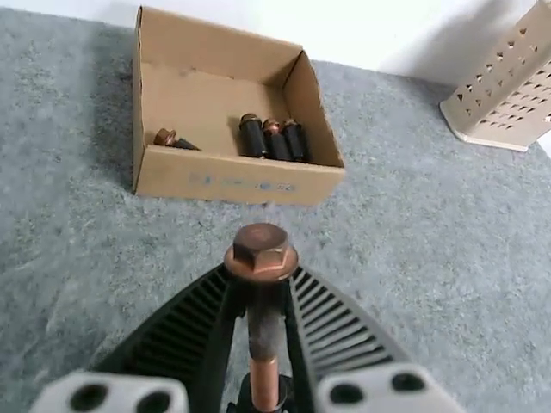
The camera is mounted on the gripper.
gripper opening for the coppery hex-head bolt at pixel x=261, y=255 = 22 mm
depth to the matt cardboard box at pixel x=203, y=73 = 381 mm
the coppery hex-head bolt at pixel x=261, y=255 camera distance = 113 mm
